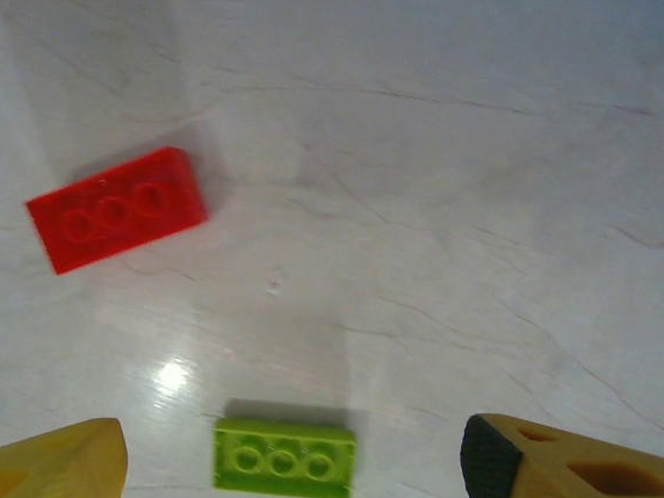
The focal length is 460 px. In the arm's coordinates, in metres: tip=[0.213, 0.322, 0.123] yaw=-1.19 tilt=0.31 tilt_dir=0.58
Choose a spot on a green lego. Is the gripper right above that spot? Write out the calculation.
Green lego: pixel (271, 459)
Where the gripper would land: (309, 310)
Error right in the image ≈ -0.018 m
Error up in the image ≈ -0.066 m
Image right, in the arm's axes = (cos(yaw), sin(yaw)) = (cos(-1.19), sin(-1.19)) = (0.372, -0.928)
Image up, in the arm's axes = (-sin(yaw), cos(yaw)) = (0.928, 0.372)
Move = error right × image right + error up × image up = -0.018 × (0.372, -0.928) + (-0.066) × (0.928, 0.372) = (-0.068, -0.008) m
Target = tip + move = (0.213, 0.322) + (-0.068, -0.008) = (0.145, 0.314) m
Length of the move = √((-0.068)² + (-0.008)²) = 0.068 m
Lined up (within 0.02 m)? 0.068 ≥ 0.02, so no
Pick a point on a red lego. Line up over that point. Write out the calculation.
Red lego: pixel (142, 201)
Where the gripper would land: (309, 310)
Error right in the image ≈ -0.064 m
Error up in the image ≈ 0.049 m
Image right, in the arm's axes = (cos(yaw), sin(yaw)) = (cos(-1.19), sin(-1.19)) = (0.372, -0.928)
Image up, in the arm's axes = (-sin(yaw), cos(yaw)) = (0.928, 0.372)
Move = error right × image right + error up × image up = -0.064 × (0.372, -0.928) + 0.049 × (0.928, 0.372) = (0.022, 0.078) m
Target = tip + move = (0.213, 0.322) + (0.022, 0.078) = (0.235, 0.400) m
Length of the move = √(0.022² + 0.078²) = 0.081 m
Already lined up (within 0.02 m)? 0.081 ≥ 0.02, so no
